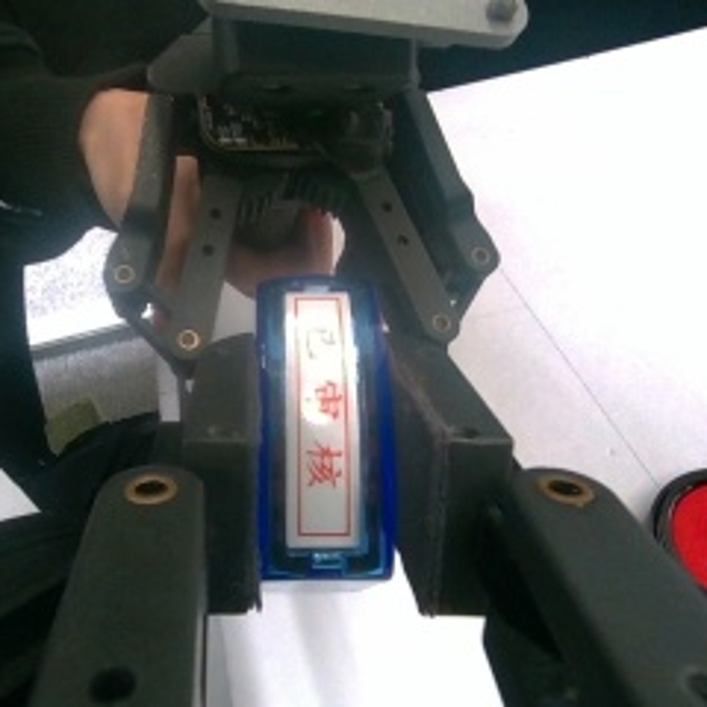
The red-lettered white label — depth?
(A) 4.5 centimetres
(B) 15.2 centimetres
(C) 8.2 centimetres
C
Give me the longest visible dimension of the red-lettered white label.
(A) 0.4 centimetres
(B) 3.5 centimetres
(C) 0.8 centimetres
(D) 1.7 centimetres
B
